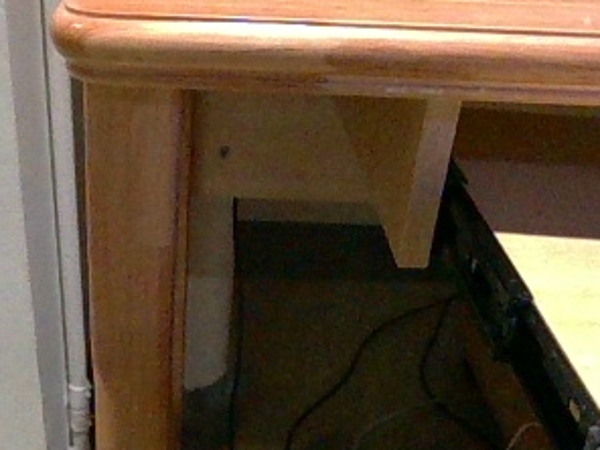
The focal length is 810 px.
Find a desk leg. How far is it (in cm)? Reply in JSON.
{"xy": [136, 128], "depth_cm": 31.4}
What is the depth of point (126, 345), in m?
0.38
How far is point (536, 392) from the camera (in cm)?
26.8
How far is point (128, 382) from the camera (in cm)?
39.0
